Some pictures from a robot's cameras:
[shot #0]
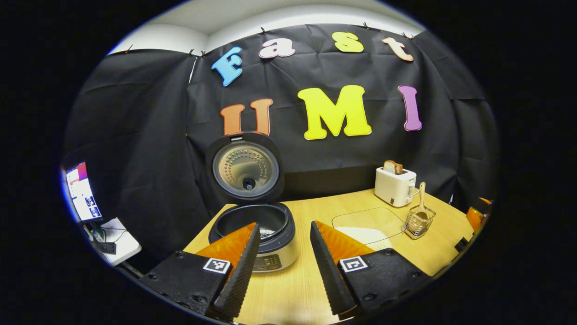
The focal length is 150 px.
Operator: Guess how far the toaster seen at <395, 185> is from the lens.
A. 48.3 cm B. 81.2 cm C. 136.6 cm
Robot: A
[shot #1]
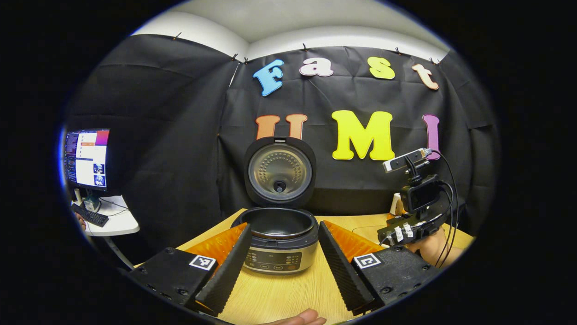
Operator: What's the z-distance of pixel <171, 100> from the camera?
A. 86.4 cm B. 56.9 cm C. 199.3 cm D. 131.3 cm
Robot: B
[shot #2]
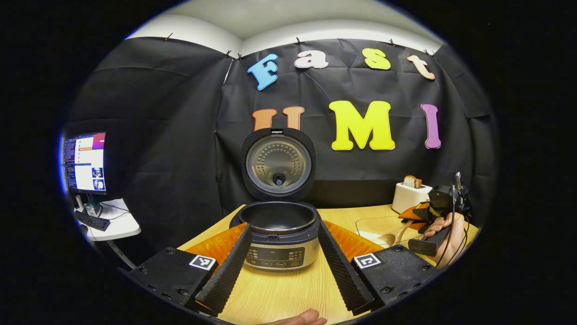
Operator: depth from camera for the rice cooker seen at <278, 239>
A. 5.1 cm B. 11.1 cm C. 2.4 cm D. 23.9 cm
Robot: D
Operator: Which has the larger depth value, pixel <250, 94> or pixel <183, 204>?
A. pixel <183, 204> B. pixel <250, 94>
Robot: B
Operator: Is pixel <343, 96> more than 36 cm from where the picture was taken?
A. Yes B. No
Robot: A
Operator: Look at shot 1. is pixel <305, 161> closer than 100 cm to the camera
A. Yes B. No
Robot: A
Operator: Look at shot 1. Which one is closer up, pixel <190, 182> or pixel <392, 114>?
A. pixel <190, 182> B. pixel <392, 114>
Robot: B
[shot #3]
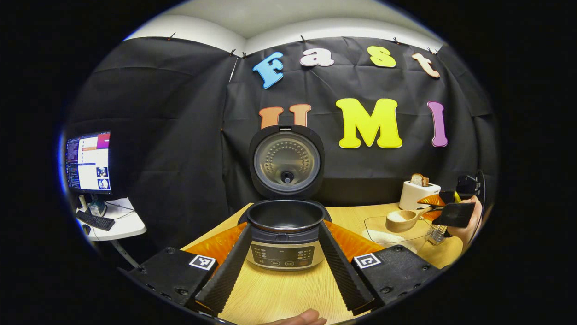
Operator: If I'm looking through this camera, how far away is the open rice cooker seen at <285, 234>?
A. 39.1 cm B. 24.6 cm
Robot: B
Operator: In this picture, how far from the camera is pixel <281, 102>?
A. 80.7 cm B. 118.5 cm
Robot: A
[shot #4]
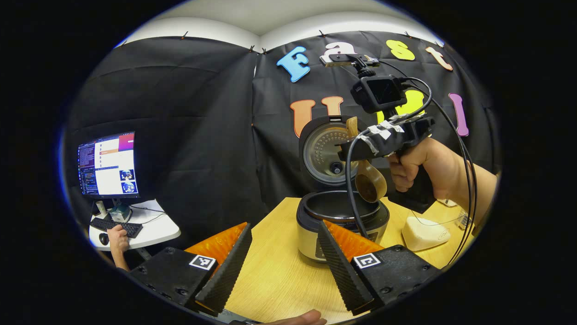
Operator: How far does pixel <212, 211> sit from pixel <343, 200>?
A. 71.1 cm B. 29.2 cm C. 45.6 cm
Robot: A
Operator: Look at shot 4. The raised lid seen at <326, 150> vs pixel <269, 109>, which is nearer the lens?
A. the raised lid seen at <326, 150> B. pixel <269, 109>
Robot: A
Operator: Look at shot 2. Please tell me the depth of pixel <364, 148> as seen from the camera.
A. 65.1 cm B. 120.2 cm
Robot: A
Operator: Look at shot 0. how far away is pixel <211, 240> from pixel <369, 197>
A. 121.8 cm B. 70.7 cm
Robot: B
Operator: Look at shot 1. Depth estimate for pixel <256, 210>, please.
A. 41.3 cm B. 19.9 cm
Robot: A
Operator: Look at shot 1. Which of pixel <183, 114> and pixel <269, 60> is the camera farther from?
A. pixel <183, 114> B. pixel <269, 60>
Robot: B
